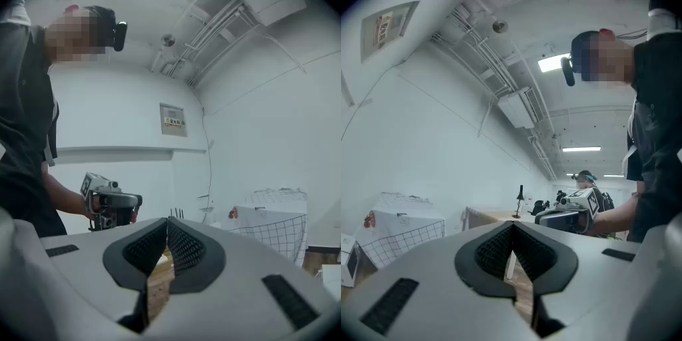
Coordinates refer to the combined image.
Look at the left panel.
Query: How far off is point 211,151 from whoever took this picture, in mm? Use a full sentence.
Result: Relative to the camera, point 211,151 sits at a depth of 1749 millimeters.
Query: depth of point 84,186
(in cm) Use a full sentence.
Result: From the viewpoint of this photo, point 84,186 is 23.8 centimeters away.
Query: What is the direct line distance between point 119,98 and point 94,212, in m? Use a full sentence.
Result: The estimated distance from point 94,212 to point 119,98 is 1.509 meters.
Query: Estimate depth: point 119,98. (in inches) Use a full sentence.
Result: In this image, the depth of point 119,98 is roughly 43.7 inches.
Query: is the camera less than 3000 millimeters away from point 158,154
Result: yes
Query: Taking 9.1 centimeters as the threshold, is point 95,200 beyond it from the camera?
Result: yes
